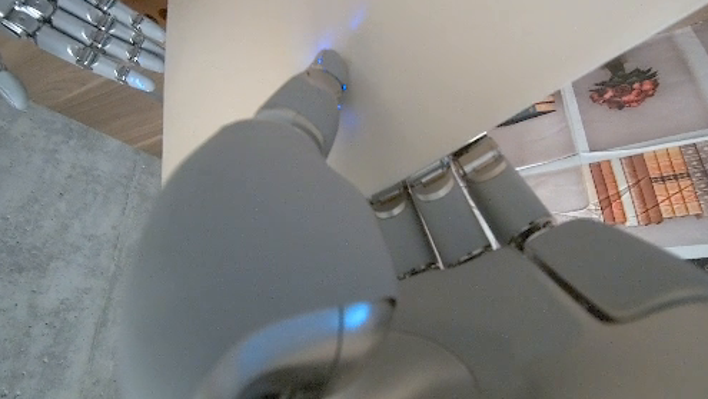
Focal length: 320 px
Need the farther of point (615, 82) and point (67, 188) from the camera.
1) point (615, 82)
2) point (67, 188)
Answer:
2
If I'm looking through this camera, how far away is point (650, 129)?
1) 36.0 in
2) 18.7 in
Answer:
2
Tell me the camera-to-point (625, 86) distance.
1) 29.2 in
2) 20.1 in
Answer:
2
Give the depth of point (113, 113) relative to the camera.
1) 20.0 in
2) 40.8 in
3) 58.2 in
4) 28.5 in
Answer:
4
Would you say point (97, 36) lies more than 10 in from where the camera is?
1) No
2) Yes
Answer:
2
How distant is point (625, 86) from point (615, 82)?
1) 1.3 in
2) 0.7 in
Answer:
2
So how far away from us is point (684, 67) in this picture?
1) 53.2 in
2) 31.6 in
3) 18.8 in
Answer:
3
